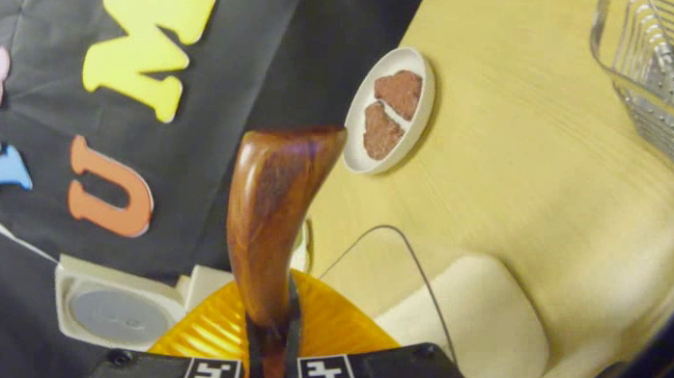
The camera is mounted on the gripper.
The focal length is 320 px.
**Note to self: check how much farther the cooker at <121, 308> is from the camera than the wooden spoon at <270, 221>.**
278 mm

**Note to self: check how much farther the surface at <70, 169> is from the camera than the surface at <250, 256>.**
528 mm

**Note to self: check how much farther the surface at <445, 18> is from the camera than the surface at <154, 356>.**
339 mm

**Note to self: check how much farther the surface at <35, 214> is from the camera than the surface at <402, 30>.**
106 mm

**Say the depth of the surface at <28, 138>.**
535 mm

